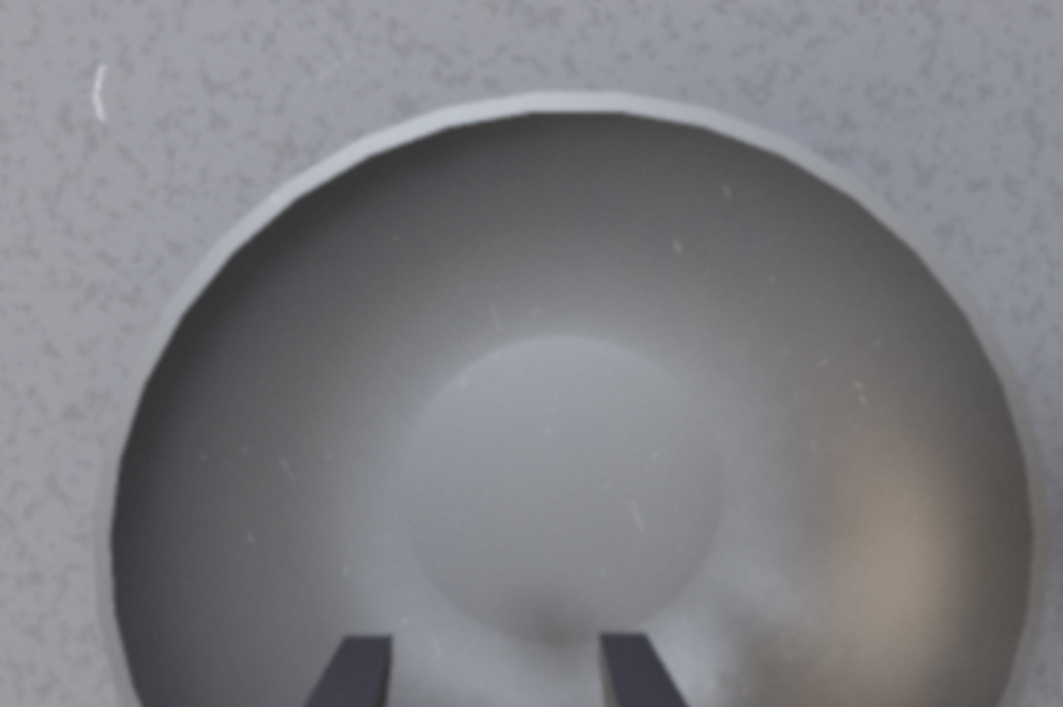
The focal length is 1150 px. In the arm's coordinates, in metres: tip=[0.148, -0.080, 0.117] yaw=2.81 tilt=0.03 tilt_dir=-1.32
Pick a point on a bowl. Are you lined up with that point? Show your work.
Bowl: pixel (568, 471)
Spot straight below the gripper: (500, 445)
Error right in the picture ≈ 0.015 m
Error up in the picture ≈ -0.006 m
Picture right, in the arm's axes = (cos(yaw), sin(yaw)) = (cos(2.81), sin(2.81)) = (-0.946, 0.326)
Picture up, in the arm's axes = (-sin(yaw), cos(yaw)) = (-0.326, -0.946)
Move = error right × picture right + error up × picture up = 0.015 × (-0.946, 0.326) + (-0.006) × (-0.326, -0.946) = (-0.012, 0.011) m
Goal = tip + move = (0.148, -0.080) + (-0.012, 0.011) = (0.136, -0.069) m
Length of the move = √((-0.012)² + 0.011²) = 0.016 m
Lined up (within 0.02 m)? 0.016 < 0.02, so yes
